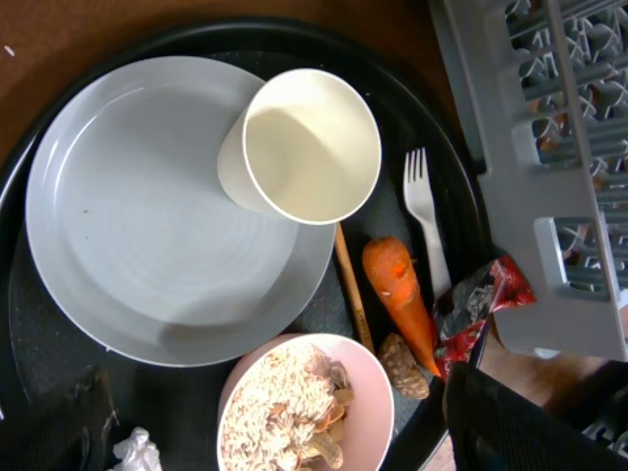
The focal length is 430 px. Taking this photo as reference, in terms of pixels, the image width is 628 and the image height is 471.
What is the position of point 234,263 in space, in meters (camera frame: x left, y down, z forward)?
(0.053, 0.019, 0.281)

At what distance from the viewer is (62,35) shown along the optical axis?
23.7 centimetres

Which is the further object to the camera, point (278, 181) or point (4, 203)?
point (278, 181)

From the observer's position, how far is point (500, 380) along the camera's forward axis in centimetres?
40.0

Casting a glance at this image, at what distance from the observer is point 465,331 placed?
301mm

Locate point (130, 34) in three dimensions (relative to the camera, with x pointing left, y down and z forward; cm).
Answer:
(11.4, -12.4, 25.4)

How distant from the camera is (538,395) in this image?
42.2cm

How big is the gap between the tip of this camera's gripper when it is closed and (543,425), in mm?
52

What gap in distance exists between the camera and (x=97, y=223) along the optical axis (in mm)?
243

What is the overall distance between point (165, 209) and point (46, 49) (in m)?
0.12

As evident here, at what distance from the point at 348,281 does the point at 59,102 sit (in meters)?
0.22

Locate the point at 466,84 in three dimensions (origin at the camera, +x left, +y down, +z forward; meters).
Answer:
(-0.116, -0.116, 0.334)

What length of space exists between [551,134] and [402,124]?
0.16m

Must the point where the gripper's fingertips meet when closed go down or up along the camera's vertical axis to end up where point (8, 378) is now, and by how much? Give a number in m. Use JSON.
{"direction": "down", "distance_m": 0.046}

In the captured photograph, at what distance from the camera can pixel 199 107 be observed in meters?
0.27

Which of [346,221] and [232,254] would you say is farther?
[346,221]

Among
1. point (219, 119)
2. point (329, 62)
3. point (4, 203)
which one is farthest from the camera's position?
point (329, 62)

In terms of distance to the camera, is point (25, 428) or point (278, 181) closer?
point (25, 428)

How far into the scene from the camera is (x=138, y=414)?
258 millimetres

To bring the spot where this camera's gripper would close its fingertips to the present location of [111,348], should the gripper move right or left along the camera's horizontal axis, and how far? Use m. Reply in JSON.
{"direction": "left", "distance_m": 0.106}

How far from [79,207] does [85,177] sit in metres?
0.02

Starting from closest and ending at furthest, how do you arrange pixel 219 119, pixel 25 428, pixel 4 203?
pixel 25 428, pixel 4 203, pixel 219 119

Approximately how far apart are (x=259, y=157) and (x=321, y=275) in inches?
3.49

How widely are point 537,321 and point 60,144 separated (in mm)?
363

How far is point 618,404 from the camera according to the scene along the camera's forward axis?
0.43 m

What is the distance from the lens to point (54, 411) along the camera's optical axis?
70 millimetres

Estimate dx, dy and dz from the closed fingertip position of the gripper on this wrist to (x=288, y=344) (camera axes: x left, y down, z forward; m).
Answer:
(0.008, 0.034, 0.168)
